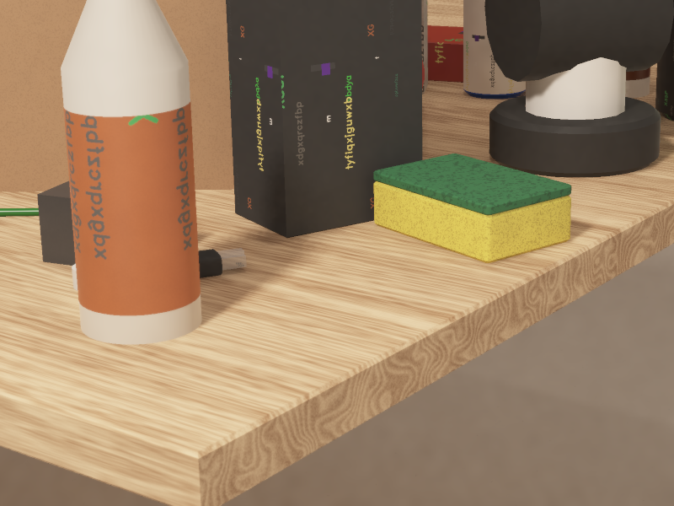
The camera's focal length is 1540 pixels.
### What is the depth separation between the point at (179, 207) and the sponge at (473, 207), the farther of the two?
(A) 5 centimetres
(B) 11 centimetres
B

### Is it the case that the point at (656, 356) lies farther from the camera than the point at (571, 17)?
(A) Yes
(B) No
A

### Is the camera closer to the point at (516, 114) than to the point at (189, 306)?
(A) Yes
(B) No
B

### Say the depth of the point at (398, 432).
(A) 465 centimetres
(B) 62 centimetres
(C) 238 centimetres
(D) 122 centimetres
C

